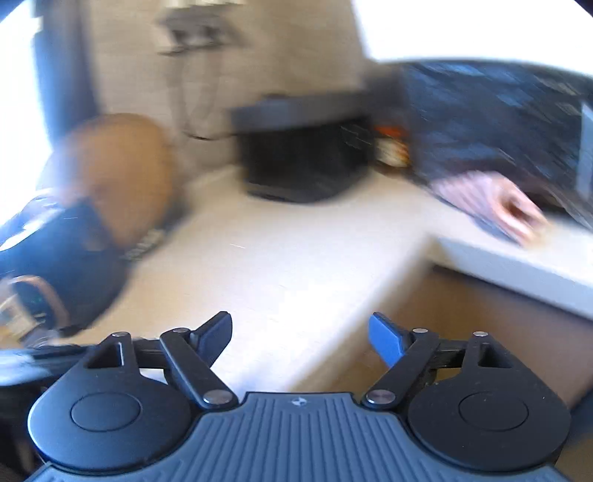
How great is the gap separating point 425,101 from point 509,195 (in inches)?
9.37

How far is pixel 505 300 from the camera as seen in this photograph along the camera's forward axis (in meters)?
0.374

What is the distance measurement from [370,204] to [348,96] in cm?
22.8

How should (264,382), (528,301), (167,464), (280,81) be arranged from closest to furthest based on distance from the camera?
(167,464) → (264,382) → (528,301) → (280,81)

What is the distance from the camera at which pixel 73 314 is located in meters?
0.304

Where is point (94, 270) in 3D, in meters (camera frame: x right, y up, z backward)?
(-0.312, -0.028, -0.334)

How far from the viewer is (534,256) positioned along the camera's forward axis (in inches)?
12.20

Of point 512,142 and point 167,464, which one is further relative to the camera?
point 512,142

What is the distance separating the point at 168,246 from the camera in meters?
0.573

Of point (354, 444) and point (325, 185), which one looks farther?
point (325, 185)

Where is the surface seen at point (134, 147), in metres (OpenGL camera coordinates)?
(-0.367, 0.229, -0.501)

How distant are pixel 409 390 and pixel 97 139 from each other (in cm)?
68.9

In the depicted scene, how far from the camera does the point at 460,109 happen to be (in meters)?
0.396

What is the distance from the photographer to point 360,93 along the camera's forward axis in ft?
1.690

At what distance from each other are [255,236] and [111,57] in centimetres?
60.2

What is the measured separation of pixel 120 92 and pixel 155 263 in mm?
442

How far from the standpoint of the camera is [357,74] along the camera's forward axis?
2.063 ft

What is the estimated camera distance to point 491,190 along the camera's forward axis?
36.5cm

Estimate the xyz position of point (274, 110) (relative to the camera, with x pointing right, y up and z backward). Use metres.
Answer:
(-0.054, 0.279, -0.497)

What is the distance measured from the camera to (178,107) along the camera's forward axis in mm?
619

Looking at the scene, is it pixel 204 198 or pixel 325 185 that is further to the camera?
pixel 204 198

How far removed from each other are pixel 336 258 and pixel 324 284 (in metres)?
0.061

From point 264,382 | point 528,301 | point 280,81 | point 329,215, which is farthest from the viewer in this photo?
point 280,81
